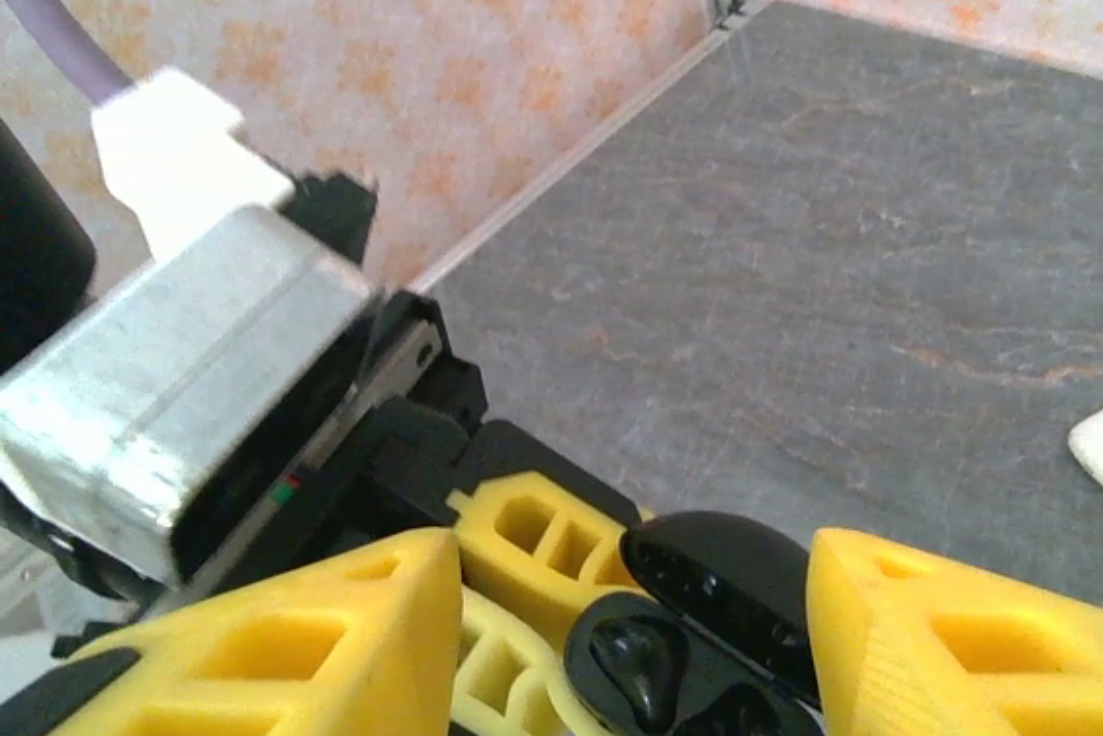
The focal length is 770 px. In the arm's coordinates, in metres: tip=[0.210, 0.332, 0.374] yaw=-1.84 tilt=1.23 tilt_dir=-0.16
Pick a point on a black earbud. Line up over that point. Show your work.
Black earbud: pixel (640, 654)
Where the gripper would land: (720, 683)
Offset right in the picture ≈ -0.013 m
Offset up in the picture ≈ 0.005 m
Picture right, in the arm's axes = (cos(yaw), sin(yaw)) = (cos(-1.84), sin(-1.84)) = (-0.266, -0.964)
Picture up, in the arm's axes = (-sin(yaw), cos(yaw)) = (0.964, -0.266)
Move = offset right * picture right + offset up * picture up = -0.013 * (-0.266, -0.964) + 0.005 * (0.964, -0.266) = (0.008, 0.011) m
Goal = tip + move = (0.210, 0.332) + (0.008, 0.011) = (0.218, 0.343) m
Distance to move = sqrt(0.008^2 + 0.011^2) = 0.014 m
Lined up before the move (within 0.02 m)? 0.014 < 0.02, so yes
